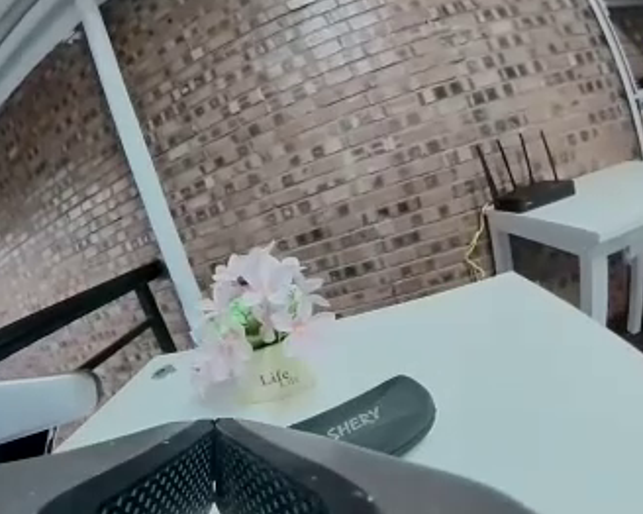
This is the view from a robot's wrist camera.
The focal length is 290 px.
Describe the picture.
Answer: A tilted view over a black gripper shows a white table holding a pot of pink flowers and a dark case, with a black router on another white table by a brick wall.
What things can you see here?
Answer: Pink flowers in a pale yellow pot, a dark case, white tables, a black router with antennas, a yellow cable, a black railing and a brick wall.
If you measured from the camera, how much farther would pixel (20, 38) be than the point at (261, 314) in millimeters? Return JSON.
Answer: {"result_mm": 534}
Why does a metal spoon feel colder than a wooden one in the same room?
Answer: Metal conducts heat away from your hand faster than wood does.
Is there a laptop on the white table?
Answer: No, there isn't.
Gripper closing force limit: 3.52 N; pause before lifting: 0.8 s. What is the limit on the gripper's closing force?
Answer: 3.52 N
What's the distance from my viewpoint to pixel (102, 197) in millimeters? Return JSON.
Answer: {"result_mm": 1177}
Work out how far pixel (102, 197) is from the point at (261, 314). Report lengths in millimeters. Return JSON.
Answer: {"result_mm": 1361}
